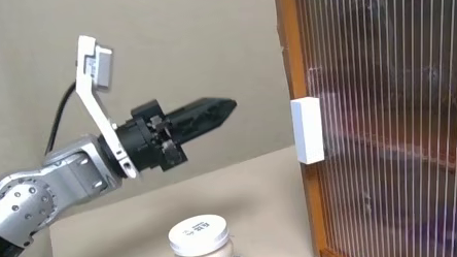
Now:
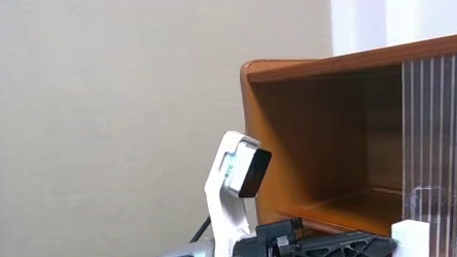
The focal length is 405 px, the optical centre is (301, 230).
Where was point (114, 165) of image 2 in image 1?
[176, 72]
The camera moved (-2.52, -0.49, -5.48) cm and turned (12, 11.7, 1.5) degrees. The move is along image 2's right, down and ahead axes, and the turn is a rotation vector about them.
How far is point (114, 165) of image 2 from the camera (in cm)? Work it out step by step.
Match in image 1: (176, 72)
Lens distortion: small
Without the rotation = (176, 72) rotated by (-12, -11.7, -1.5) degrees = (85, 159)
Disparity in x = 85 - 114 = -29 px
Pixels from centre = 85 - 301 = -216 px
Depth = (focal length * move right - pixels from centre * move ahead) / disparity = (405 * (-2.52) - (-216) * (-5.48)) / (-29) = (-1020.6 - 1183.68) / (-29) = -2204.28 / (-29) = 76.0 cm
